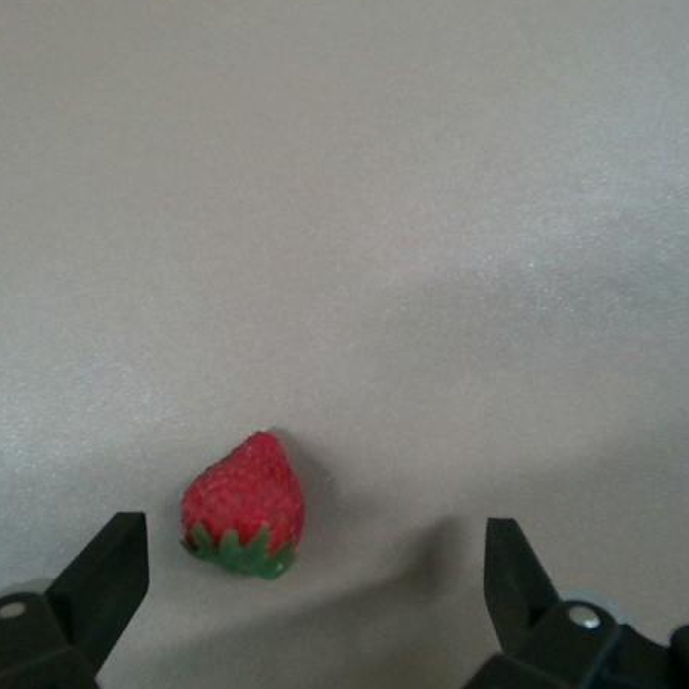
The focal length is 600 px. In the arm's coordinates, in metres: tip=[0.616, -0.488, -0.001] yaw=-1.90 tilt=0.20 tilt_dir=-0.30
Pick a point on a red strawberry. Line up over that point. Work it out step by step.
Red strawberry: pixel (245, 504)
Where the gripper would land: (316, 551)
Gap right in the image ≈ -0.014 m
Gap up in the image ≈ 0.017 m
Image right, in the arm's axes = (cos(yaw), sin(yaw)) = (cos(-1.90), sin(-1.90)) = (-0.323, -0.946)
Image up, in the arm's axes = (-sin(yaw), cos(yaw)) = (0.946, -0.323)
Move = gap right * image right + gap up * image up = -0.014 * (-0.323, -0.946) + 0.017 * (0.946, -0.323) = (0.021, 0.008) m
New position = tip + move = (0.616, -0.488) + (0.021, 0.008) = (0.637, -0.480) m
Distance to move = sqrt(0.021^2 + 0.008^2) = 0.022 m
Lined up already (within 0.02 m)? 0.022 >= 0.02, so no
